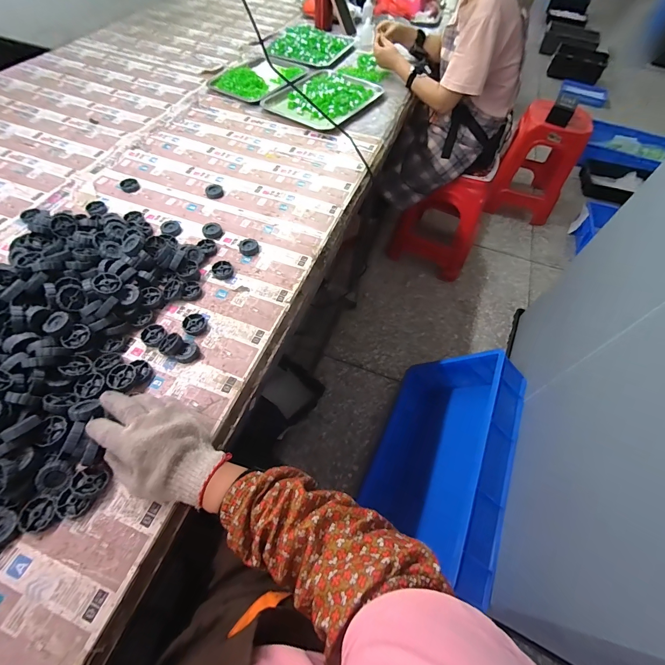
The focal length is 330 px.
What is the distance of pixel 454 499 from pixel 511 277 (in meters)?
1.209

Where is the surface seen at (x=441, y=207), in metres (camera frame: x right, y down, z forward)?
(0.515, -0.588, 1.573)

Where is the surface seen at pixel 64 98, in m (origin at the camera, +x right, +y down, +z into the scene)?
(-0.837, -0.730, 1.044)

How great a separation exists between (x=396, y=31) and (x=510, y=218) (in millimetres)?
1104

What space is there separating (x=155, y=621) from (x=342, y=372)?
0.932 m

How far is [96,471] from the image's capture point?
1.463 ft

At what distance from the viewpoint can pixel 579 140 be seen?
157.7 centimetres

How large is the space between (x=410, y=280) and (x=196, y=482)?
1382 mm

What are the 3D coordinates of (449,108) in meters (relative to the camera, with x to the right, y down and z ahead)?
(0.376, -0.719, 1.074)

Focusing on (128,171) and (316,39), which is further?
(316,39)

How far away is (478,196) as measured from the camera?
1364mm

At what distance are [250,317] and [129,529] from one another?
34.6cm

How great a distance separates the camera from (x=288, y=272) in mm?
655

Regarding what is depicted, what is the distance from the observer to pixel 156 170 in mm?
849

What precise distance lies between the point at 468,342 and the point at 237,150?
1141mm

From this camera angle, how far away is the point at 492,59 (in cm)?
97.1

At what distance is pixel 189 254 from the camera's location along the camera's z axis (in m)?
0.650

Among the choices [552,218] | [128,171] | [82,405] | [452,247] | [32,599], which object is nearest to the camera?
[32,599]

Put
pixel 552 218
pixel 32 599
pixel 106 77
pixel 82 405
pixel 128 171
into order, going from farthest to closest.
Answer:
1. pixel 552 218
2. pixel 106 77
3. pixel 128 171
4. pixel 82 405
5. pixel 32 599

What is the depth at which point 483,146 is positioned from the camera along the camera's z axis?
119.9 cm

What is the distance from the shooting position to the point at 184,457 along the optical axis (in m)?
0.419

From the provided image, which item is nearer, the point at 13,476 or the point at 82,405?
the point at 13,476

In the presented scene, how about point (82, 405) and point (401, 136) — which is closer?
point (82, 405)
